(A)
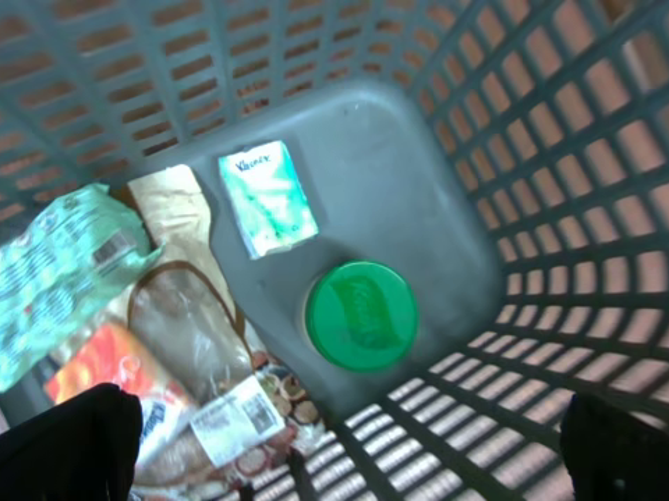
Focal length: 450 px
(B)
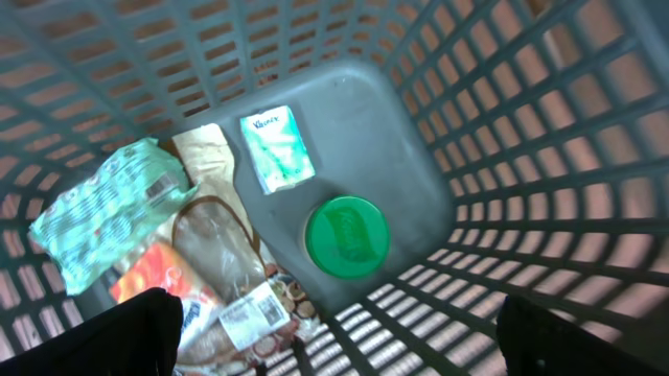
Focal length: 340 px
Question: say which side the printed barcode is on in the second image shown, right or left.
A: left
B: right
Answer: A

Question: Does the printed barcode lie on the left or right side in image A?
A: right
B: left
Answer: B

